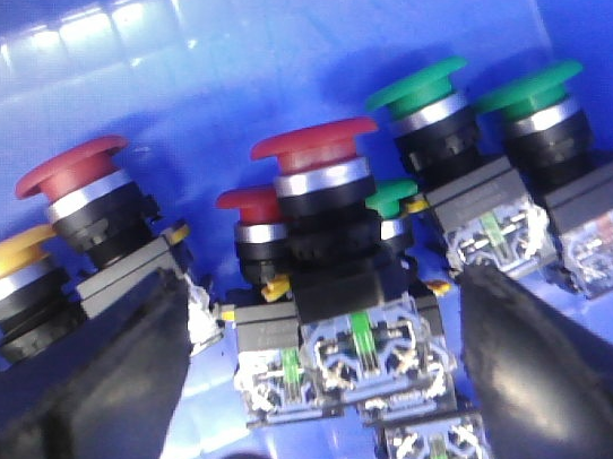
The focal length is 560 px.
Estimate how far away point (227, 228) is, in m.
0.201
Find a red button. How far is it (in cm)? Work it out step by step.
Position in the image: (77, 167)
Edge pixels: (64, 153), (81, 186)
Apparent size = sqrt((81 - 64)^2 + (186 - 153)^2) = 37 px
Physical size: about 1.1 cm
Distance from the camera = focal length * physical size / apparent size = 560 * 1.1 / 37 = 16.6 cm
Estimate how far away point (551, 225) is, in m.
0.188
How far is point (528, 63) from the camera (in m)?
0.214
